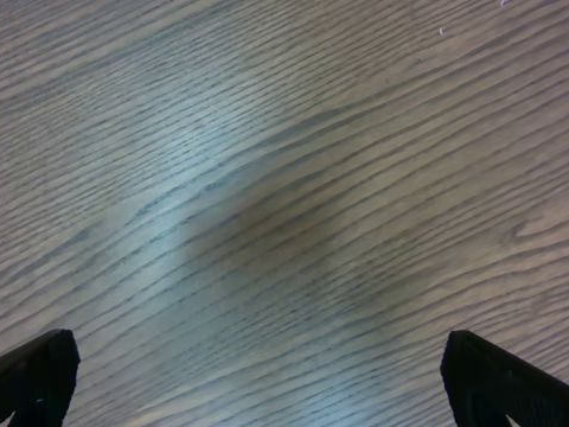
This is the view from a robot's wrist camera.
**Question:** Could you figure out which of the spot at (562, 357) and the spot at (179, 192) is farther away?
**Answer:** The spot at (562, 357)

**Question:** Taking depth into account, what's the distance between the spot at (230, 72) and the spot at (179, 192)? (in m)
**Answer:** Roughly 0.079 m

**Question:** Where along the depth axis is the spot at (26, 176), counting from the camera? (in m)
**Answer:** Roughly 0.222 m

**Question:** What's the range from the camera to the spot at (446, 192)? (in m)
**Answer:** Roughly 0.254 m

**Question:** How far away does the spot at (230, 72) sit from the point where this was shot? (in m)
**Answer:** Roughly 0.230 m

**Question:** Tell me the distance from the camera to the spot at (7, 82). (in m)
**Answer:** Roughly 0.216 m

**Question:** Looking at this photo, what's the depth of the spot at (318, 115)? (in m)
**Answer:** Roughly 0.239 m

